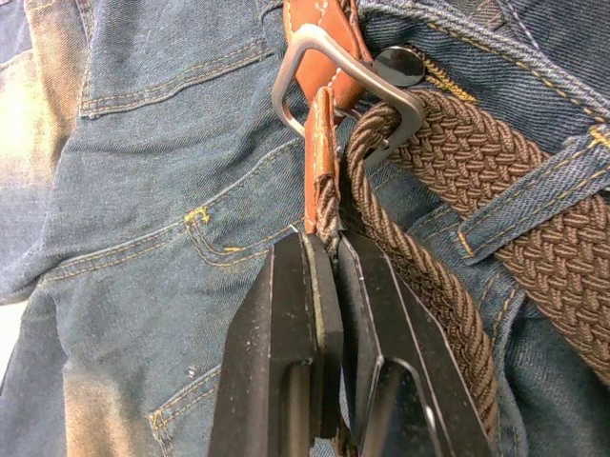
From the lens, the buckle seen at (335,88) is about 101mm away.
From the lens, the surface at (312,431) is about 62mm away.
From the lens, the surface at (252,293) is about 70mm away.
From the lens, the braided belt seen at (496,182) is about 98mm away.
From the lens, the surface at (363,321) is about 63mm away.
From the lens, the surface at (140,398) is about 203mm away.
